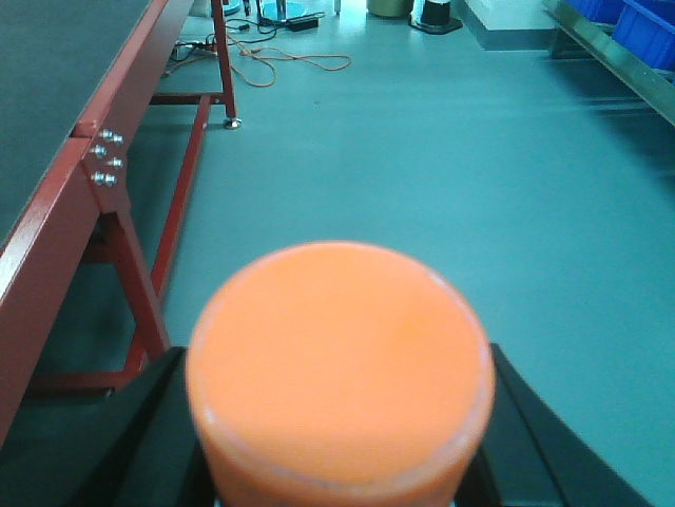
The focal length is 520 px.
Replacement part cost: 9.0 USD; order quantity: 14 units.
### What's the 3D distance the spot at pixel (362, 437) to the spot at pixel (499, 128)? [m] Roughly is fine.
Approximately 2.3 m.

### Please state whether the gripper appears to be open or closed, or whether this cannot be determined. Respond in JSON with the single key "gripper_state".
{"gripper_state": "cannot be determined"}

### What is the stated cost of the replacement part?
The stated cost of the replacement part is 9.0 USD.

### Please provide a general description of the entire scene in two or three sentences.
The photograph shows an indoor space with a smooth green floor, with a rounded orange object close to the camera in the foreground. A dark-topped structure with a red metal frame stands on the left, and blue containers are visible at the upper right. Cables lie on the floor in the background.

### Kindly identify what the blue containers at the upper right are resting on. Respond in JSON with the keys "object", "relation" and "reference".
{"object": "blue containers", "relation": "on", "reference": "grey metallic surface"}

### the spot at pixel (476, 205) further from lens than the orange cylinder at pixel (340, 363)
Yes

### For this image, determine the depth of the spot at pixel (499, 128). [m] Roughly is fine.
Roughly 2.2 m.

